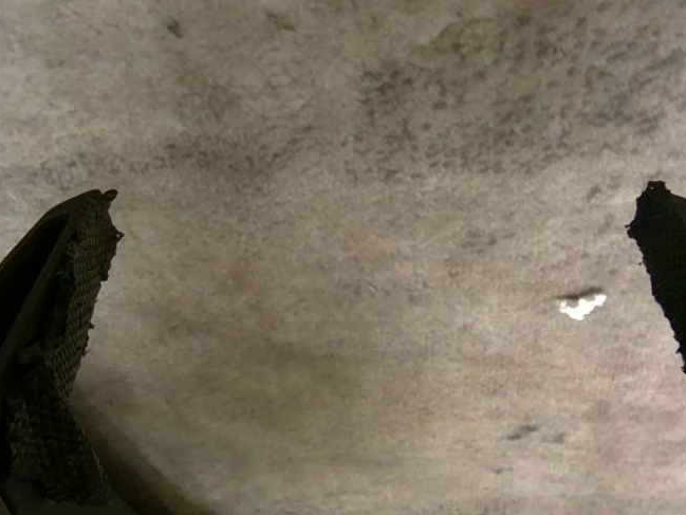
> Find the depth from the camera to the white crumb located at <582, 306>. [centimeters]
I'd estimate 29.2 cm.
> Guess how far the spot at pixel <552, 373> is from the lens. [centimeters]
Close to 33.5 cm.
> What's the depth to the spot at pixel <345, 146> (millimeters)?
Around 232 mm.
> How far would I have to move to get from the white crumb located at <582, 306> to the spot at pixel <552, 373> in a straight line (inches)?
roughly 2.2 in
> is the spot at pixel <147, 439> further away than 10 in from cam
yes
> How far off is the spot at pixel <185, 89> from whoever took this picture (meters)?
Around 0.217 m.
